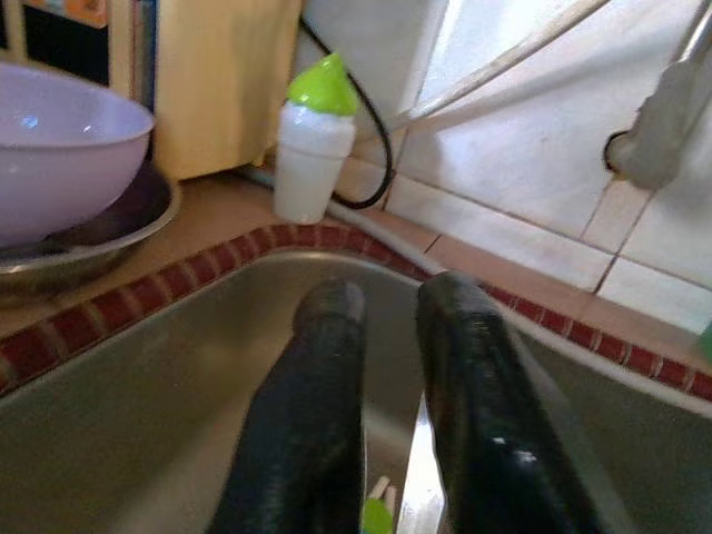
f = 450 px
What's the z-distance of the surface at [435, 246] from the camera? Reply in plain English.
That's 14.5 in.
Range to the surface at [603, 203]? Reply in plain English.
About 13.6 in.
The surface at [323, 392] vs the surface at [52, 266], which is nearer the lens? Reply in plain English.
the surface at [323, 392]
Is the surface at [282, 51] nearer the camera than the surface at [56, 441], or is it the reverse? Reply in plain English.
The closer one is the surface at [56, 441].
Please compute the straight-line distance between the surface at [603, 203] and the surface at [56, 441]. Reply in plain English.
14.8 in or so.
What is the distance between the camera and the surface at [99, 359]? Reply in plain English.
It's about 7.7 in away.
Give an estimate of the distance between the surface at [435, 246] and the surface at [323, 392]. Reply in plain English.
Roughly 12.5 in.
